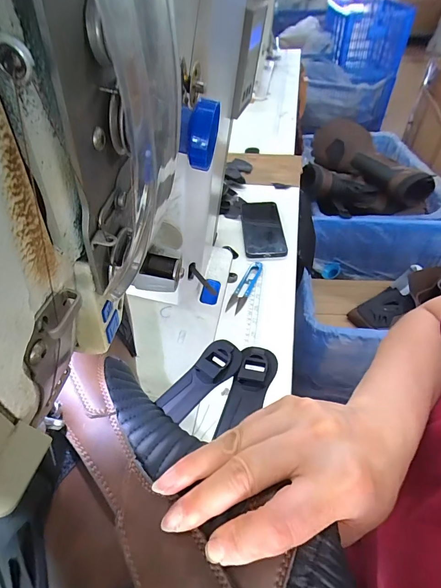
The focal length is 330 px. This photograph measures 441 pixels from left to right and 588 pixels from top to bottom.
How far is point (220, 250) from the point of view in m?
0.620

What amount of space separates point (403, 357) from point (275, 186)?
0.591 m

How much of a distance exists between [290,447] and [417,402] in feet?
0.464

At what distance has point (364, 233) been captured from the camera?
1020mm

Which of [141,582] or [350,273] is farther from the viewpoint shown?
[350,273]

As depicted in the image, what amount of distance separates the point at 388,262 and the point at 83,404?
3.562ft

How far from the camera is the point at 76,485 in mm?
206

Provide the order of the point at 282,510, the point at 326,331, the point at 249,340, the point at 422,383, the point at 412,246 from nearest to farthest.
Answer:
the point at 282,510 → the point at 422,383 → the point at 249,340 → the point at 326,331 → the point at 412,246

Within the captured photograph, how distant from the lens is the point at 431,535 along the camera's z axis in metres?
0.207

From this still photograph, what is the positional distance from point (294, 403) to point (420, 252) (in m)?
1.057

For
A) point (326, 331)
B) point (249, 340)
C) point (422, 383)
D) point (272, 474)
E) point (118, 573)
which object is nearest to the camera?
point (272, 474)

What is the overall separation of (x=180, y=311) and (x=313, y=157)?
961mm

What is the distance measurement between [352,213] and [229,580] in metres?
1.024

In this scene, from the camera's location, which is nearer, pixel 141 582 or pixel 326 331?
pixel 141 582

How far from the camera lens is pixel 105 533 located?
19.6 centimetres

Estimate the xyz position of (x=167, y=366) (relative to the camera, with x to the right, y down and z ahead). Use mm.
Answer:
(-72, 99, 449)

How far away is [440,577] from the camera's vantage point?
190mm

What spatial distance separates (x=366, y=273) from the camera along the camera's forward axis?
1.118 metres

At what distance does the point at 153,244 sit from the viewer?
144 millimetres

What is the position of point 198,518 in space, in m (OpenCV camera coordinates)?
(-0.011, 0.113, 0.166)

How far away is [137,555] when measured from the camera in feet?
0.579

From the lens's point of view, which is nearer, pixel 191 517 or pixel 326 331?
pixel 191 517

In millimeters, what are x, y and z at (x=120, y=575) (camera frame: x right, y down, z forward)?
(-56, 156, 183)
